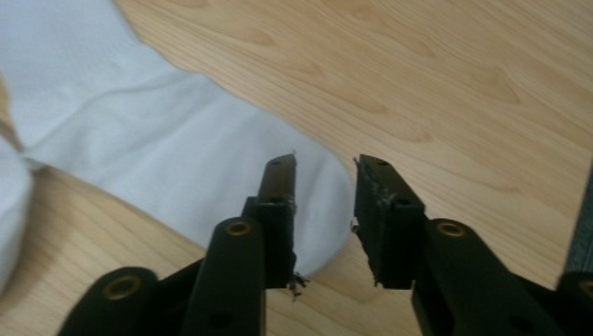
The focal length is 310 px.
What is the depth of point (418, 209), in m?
0.073
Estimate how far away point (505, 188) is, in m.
0.193
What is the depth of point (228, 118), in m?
0.178
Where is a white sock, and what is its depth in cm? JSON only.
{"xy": [126, 121], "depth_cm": 16.9}
